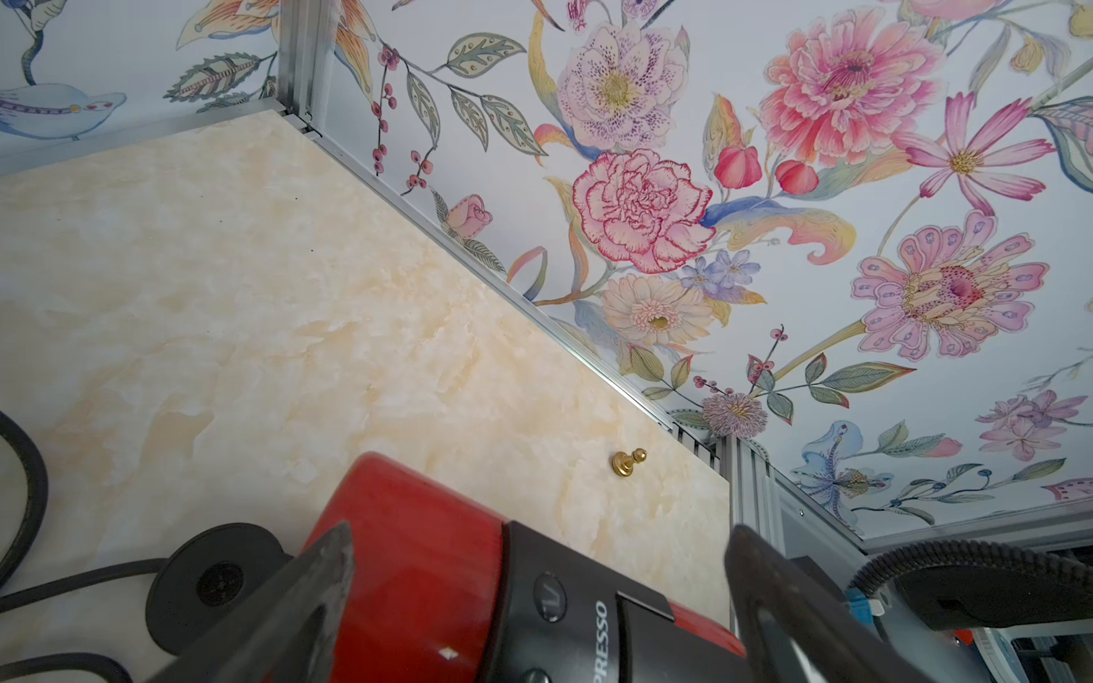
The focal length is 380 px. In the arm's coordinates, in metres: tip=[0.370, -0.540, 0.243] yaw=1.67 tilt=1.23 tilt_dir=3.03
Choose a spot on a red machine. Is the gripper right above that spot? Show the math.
Red machine: pixel (472, 601)
Spot straight below the gripper: (486, 574)
Offset right in the image ≈ -0.004 m
Offset up in the image ≈ -0.007 m
Image right, in the arm's axes = (cos(yaw), sin(yaw)) = (cos(1.67), sin(1.67)) = (-0.099, 0.995)
Image up, in the arm's axes = (-sin(yaw), cos(yaw)) = (-0.995, -0.099)
Move = offset right × image right + offset up × image up = -0.004 × (-0.099, 0.995) + (-0.007) × (-0.995, -0.099) = (0.007, -0.003) m
New position = tip + move = (0.370, -0.540) + (0.007, -0.003) = (0.377, -0.543) m
Length of the move = √(0.007² + (-0.003)²) = 0.008 m
Lined up (within 0.02 m)? 0.008 < 0.02, so yes
